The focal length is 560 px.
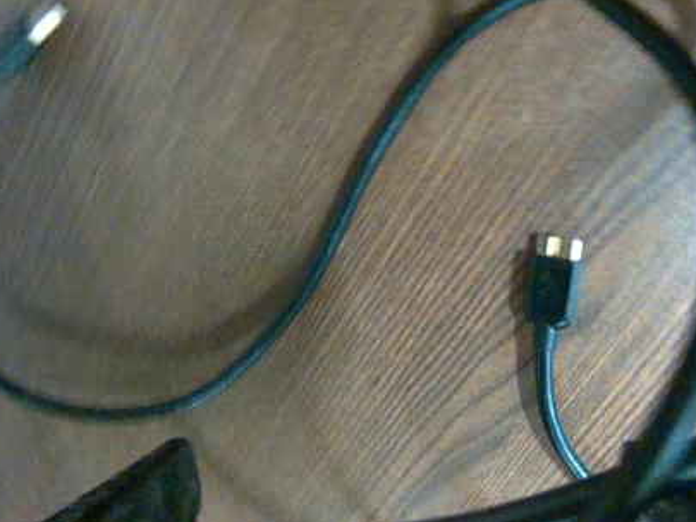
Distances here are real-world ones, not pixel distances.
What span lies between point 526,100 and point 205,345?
0.140 metres

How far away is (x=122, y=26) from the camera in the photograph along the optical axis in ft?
0.664

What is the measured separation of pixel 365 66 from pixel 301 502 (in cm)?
15.6

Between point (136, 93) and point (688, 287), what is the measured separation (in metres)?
0.196

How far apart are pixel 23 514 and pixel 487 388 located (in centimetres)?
19.8

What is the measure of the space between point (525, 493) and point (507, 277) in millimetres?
75

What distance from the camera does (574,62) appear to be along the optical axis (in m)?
0.164

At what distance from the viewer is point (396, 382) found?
192 millimetres

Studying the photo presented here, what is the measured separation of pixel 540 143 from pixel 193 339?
14.0 cm

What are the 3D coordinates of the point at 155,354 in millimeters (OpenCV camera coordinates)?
(-71, 35, 216)

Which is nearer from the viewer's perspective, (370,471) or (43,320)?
(370,471)

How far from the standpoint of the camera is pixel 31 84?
215mm

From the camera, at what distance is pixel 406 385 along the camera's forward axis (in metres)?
0.191

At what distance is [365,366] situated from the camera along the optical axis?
0.194m

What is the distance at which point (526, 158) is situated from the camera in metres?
0.171

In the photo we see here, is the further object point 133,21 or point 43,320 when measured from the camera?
point 43,320

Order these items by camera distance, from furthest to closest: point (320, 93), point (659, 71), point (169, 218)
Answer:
point (169, 218), point (320, 93), point (659, 71)

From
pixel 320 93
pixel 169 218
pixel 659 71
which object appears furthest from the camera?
pixel 169 218

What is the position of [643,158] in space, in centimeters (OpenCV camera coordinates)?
(9.1, -3.1, 16.2)

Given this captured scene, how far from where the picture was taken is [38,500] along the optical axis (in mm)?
239

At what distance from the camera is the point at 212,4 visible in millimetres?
193

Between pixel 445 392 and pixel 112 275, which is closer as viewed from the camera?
pixel 445 392

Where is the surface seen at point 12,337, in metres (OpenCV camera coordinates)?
(-0.130, 0.030, 0.231)
